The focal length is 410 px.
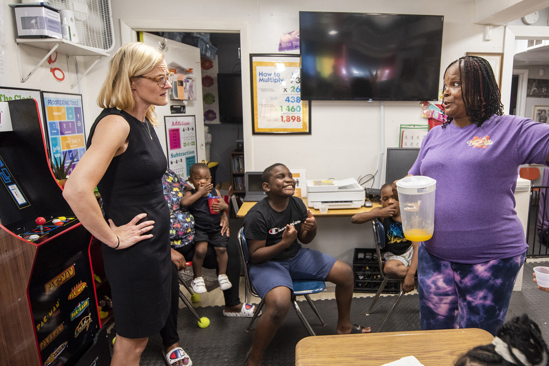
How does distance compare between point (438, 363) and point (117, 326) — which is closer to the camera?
point (438, 363)

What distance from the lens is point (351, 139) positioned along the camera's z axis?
12.3ft

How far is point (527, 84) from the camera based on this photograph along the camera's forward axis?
24.1ft

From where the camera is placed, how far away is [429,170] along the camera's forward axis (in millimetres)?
1608

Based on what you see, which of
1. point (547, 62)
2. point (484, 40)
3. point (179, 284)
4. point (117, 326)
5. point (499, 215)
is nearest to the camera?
point (499, 215)

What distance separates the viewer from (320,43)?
354 cm

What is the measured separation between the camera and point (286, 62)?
144 inches

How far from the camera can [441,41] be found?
3.53 meters

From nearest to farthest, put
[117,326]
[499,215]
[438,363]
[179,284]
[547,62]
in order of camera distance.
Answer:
[438,363] < [499,215] < [117,326] < [179,284] < [547,62]

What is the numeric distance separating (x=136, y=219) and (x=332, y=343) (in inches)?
34.7

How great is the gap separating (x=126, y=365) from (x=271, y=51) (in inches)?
109

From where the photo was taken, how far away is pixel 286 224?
2580 mm

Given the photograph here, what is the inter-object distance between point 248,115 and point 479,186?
8.40 ft

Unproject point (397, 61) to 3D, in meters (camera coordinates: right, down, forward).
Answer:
(1.10, -1.08, 3.54)

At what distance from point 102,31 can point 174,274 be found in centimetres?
204

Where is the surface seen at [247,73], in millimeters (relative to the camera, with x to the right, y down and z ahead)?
(-215, -958, 3674)

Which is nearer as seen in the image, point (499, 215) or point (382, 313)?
point (499, 215)

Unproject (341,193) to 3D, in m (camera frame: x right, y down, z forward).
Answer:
(0.57, 0.09, 3.35)

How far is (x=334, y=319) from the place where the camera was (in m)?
2.99

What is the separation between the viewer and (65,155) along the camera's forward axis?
3214 mm

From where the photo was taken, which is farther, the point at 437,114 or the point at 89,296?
the point at 437,114

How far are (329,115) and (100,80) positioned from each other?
1.96m

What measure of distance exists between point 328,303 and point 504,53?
279 centimetres
